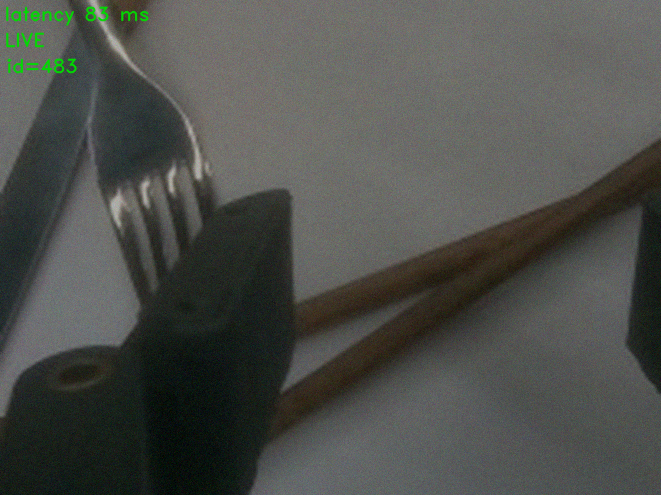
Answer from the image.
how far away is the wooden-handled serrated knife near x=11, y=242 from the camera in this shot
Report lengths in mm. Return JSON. {"value_mm": 165}
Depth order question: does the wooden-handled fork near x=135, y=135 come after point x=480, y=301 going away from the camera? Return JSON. {"value": true}
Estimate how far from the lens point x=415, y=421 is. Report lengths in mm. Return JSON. {"value_mm": 137}
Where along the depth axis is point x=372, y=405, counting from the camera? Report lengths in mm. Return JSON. {"value_mm": 139}
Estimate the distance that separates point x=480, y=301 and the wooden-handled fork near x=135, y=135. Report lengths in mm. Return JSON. {"value_mm": 88}
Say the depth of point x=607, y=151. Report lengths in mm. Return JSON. {"value_mm": 149}
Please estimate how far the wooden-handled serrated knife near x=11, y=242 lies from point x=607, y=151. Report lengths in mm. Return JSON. {"value_mm": 134}
